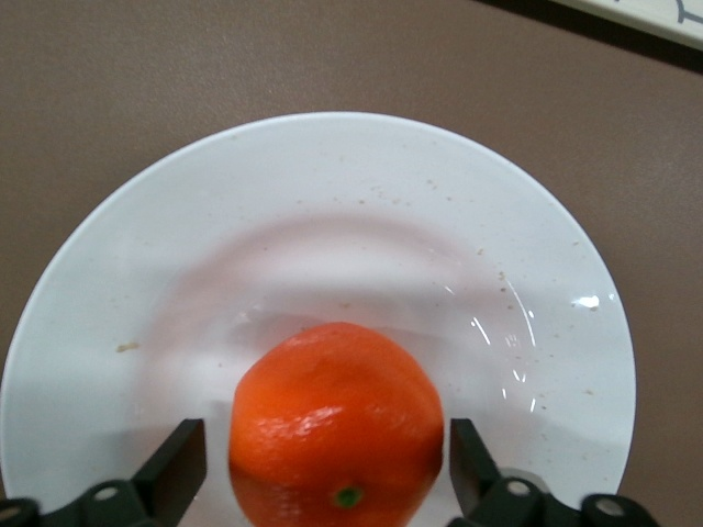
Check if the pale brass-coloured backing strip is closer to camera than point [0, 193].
The camera can't see the pale brass-coloured backing strip from here.

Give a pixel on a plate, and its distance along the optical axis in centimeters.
[330, 186], 14.5 centimeters

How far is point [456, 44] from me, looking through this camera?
Point [456, 44] is at a depth of 16.6 centimeters.

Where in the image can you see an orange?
[338, 423]

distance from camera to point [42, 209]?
The distance from the camera to point [42, 209] is 15.9 centimeters.

